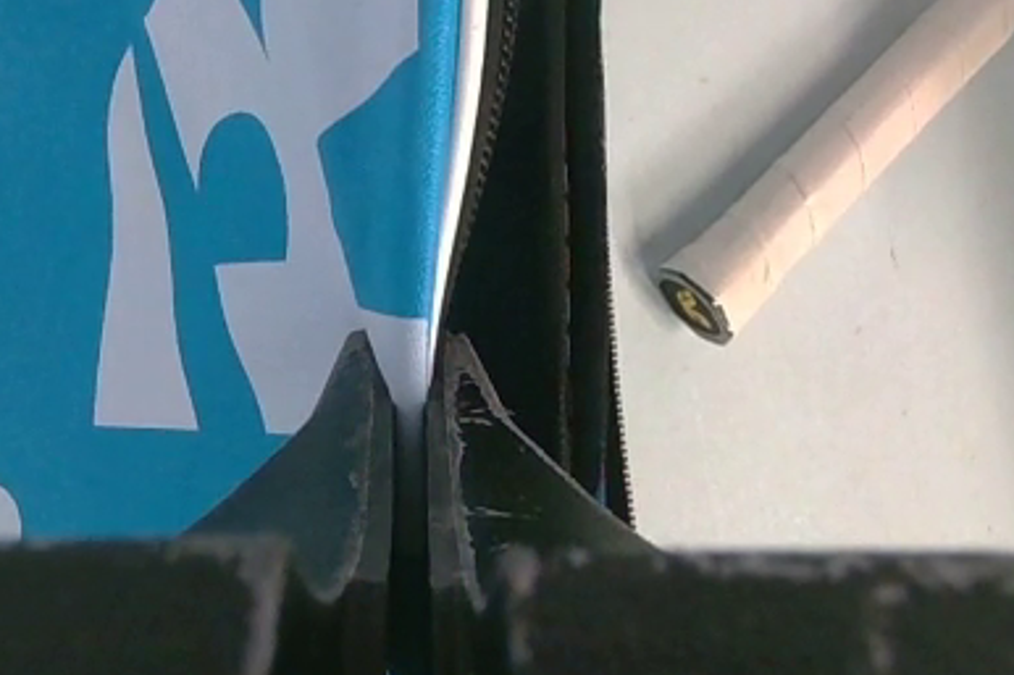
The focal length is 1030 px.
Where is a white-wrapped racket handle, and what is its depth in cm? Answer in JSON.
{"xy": [718, 282], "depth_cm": 30.8}
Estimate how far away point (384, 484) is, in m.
0.09
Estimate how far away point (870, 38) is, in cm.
34.3
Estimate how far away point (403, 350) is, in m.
0.12
